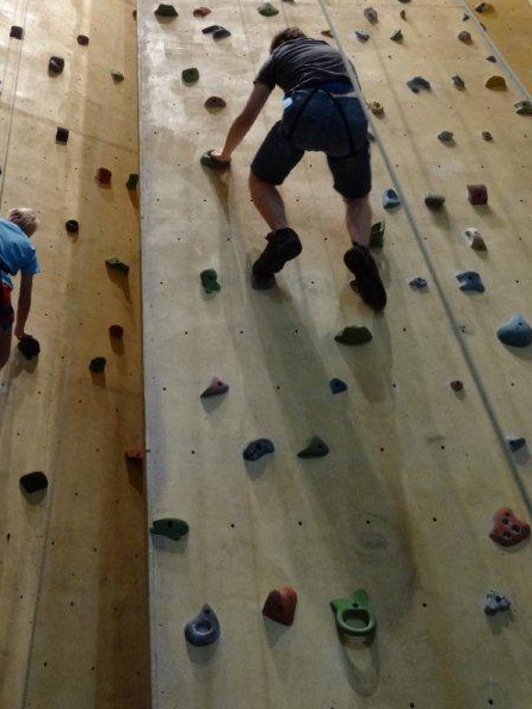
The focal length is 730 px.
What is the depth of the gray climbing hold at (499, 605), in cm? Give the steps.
Opposite edges: (484, 604), (511, 604)
Real span ≈ 7.4 cm
Span in the image = 511 − 484 = 27 px
Distance = focal length × real span ÷ span in the image = 730 × 7.4 ÷ 27 = 200.1 cm
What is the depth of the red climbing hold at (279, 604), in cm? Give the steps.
Opposite edges: (286, 586), (286, 627)
Real span ≈ 11.0 cm
Span in the image = 627 − 586 = 41 px
Distance = focal length × real span ÷ span in the image = 730 × 11.0 ÷ 41 = 195.9 cm
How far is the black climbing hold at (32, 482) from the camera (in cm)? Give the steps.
Opposite edges: (19, 482), (48, 482)
Real span ≈ 9.2 cm
Span in the image = 48 − 19 = 29 px
Distance = focal length × real span ÷ span in the image = 730 × 9.2 ÷ 29 = 231.6 cm
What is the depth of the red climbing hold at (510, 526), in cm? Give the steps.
Opposite edges: (494, 514), (527, 540)
Real span ≈ 12.2 cm
Span in the image = √((527 − 494)² + (540 − 514)²) = 42 px
Distance = focal length × real span ÷ span in the image = 730 × 12.2 ÷ 42 = 212.0 cm
